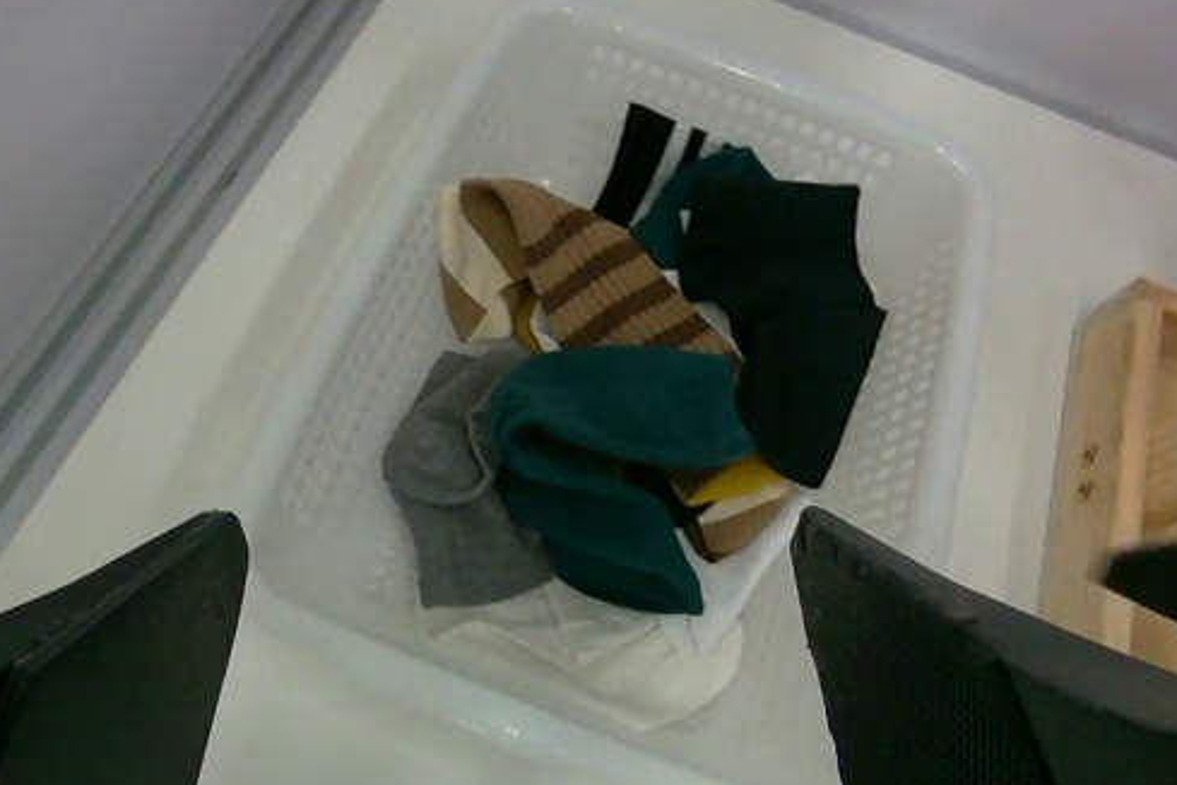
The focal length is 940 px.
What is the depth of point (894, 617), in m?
0.109
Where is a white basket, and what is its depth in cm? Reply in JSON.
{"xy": [535, 109], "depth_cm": 50.1}
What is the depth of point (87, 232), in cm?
52.2
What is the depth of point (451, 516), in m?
0.440
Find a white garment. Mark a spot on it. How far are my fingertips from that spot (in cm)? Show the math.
Where the fingertips would meet: pixel (509, 534), depth ≈ 14.9 cm
White garment: pixel (612, 658), depth ≈ 42.7 cm
Ahead = object depth - fingertip depth = 42.7 - 14.9 = 27.8 cm
Right of the fingertips ≈ 4.9 cm
Down from the fingertips ≈ 9.2 cm
Straight-line distance = sqrt(ahead^2 + right^2 + down^2) = sqrt(27.8^2 + 4.9^2 + 9.2^2) = 29.7 cm
